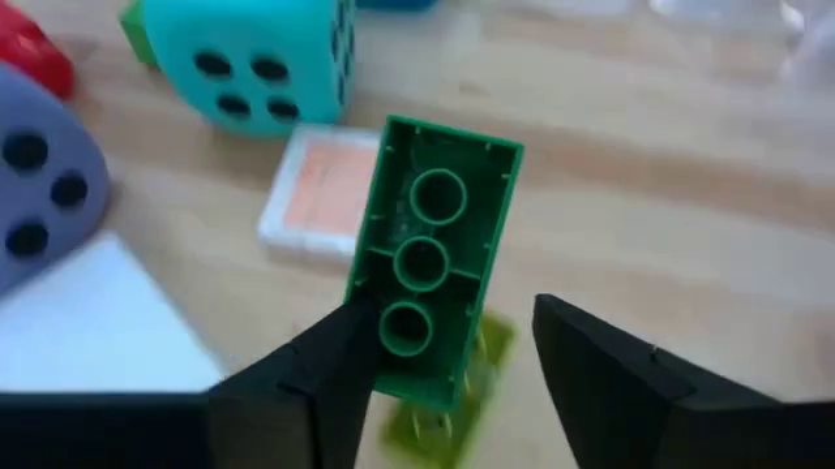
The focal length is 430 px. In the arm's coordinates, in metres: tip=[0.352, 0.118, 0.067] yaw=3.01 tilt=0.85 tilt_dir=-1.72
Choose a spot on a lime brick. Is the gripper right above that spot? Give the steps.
Lime brick: at (444, 424)
Where the gripper would land: (461, 308)
Error right in the image ≈ 0.000 m
Error up in the image ≈ -0.022 m
Image right, in the arm's axes = (cos(yaw), sin(yaw)) = (cos(3.01), sin(3.01)) = (-0.991, 0.131)
Image up, in the arm's axes = (-sin(yaw), cos(yaw)) = (-0.131, -0.991)
Move = error right × image right + error up × image up = 0.000 × (-0.991, 0.131) + (-0.022) × (-0.131, -0.991) = (0.003, 0.022) m
New position = tip + move = (0.352, 0.118) + (0.003, 0.022) = (0.355, 0.140) m
Distance to move = √(0.003² + 0.022²) = 0.022 m
Lined up (within 0.02 m)? 0.022 ≥ 0.02, so no
